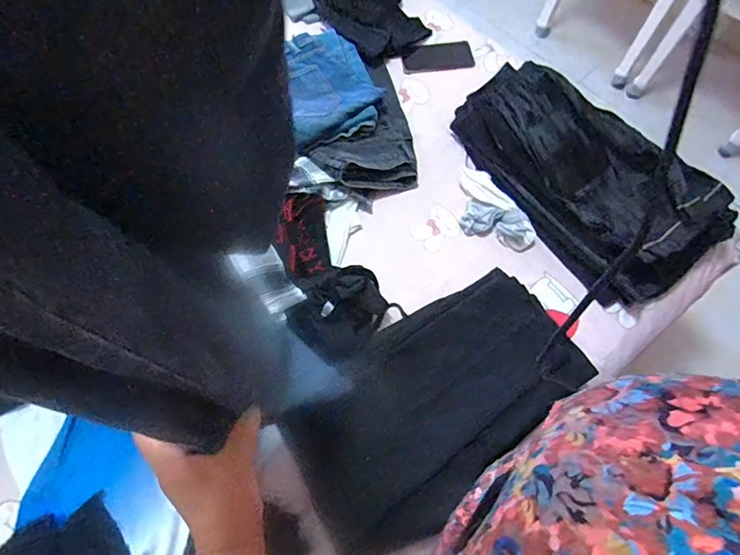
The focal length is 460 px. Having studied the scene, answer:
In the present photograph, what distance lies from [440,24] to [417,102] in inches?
10.17

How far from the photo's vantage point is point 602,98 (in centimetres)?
184.4

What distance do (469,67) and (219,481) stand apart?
3.479 ft

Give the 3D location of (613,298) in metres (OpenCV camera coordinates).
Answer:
(0.436, 0.038, 0.830)

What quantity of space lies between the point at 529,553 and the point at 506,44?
220.0cm

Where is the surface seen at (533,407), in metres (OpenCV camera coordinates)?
(0.262, 0.210, 0.744)

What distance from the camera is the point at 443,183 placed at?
0.946 m

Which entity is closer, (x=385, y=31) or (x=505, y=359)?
(x=505, y=359)

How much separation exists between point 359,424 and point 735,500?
1.930 ft

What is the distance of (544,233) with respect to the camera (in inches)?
34.83

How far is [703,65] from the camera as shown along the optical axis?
181.8cm

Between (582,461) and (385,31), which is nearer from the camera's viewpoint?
(582,461)

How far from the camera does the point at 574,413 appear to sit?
271 mm

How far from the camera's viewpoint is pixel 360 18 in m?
1.097

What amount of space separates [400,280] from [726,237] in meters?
0.617

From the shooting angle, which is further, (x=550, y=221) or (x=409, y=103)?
(x=409, y=103)

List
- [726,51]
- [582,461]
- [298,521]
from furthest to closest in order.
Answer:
[726,51]
[298,521]
[582,461]

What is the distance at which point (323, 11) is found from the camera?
1.109 meters

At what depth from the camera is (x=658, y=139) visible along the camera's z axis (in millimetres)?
1801

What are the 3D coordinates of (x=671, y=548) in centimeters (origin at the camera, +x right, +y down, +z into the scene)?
(11.7, 10.6, 18.0)

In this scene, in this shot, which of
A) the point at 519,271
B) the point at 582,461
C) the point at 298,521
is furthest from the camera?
the point at 519,271

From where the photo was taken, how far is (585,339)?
0.817m

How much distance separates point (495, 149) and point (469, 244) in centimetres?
20.3
